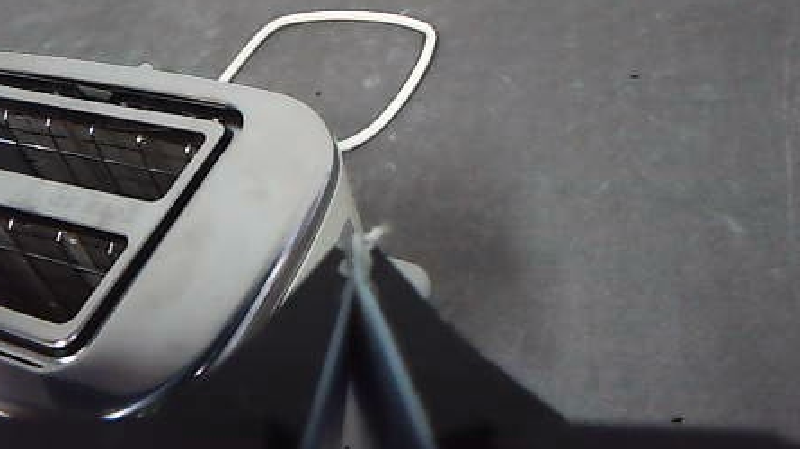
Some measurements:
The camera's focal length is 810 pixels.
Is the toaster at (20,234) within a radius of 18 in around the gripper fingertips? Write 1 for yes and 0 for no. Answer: 1
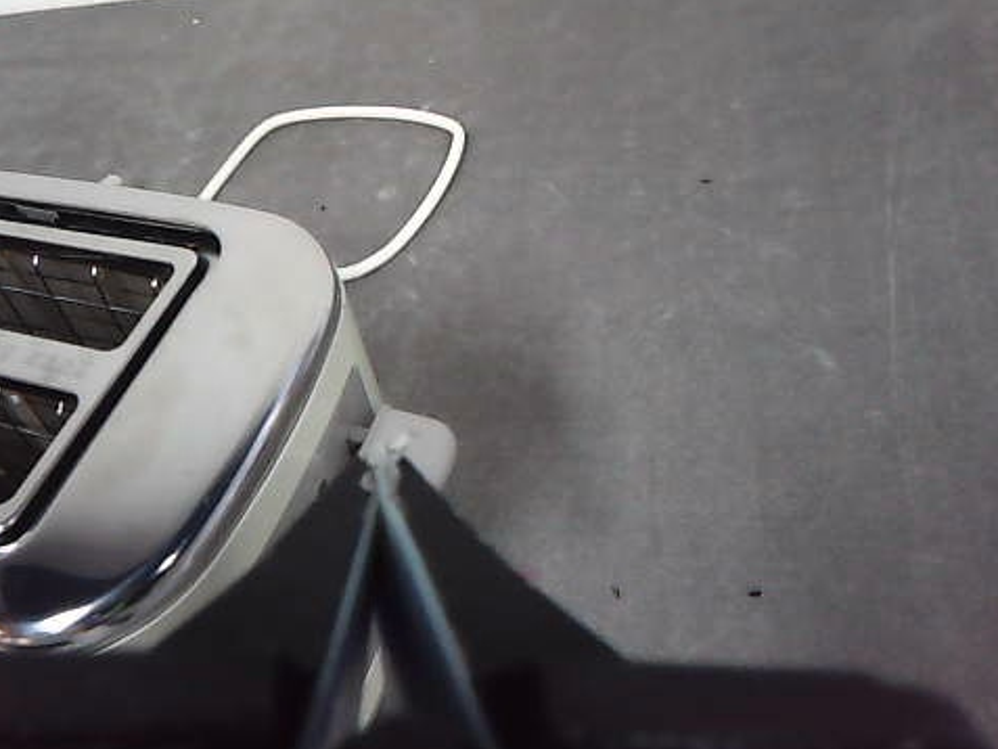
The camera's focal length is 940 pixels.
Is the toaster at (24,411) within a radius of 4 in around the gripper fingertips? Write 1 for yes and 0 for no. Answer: 0
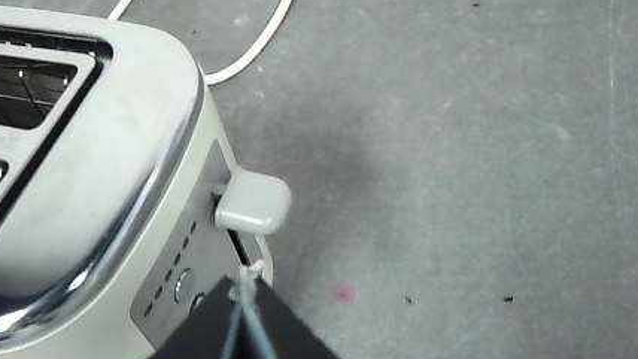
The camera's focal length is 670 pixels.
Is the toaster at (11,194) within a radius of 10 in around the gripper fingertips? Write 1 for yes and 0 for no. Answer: 1
